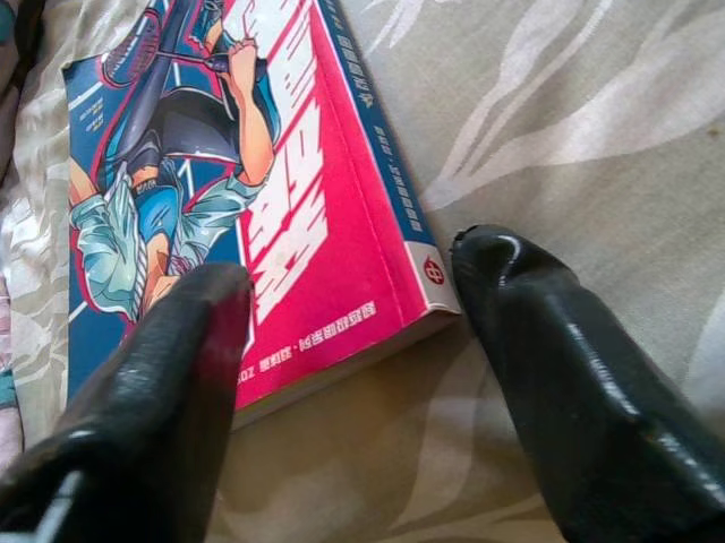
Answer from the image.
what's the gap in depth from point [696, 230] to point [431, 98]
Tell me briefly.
Roughly 0.032m.
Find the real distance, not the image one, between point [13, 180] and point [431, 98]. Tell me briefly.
Approximately 0.319m.
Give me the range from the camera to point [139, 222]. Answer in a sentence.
Point [139, 222] sits about 0.159m away.
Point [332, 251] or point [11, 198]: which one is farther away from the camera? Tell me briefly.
point [11, 198]
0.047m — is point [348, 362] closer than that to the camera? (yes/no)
no
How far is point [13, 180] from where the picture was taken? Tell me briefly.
Approximately 0.301m.
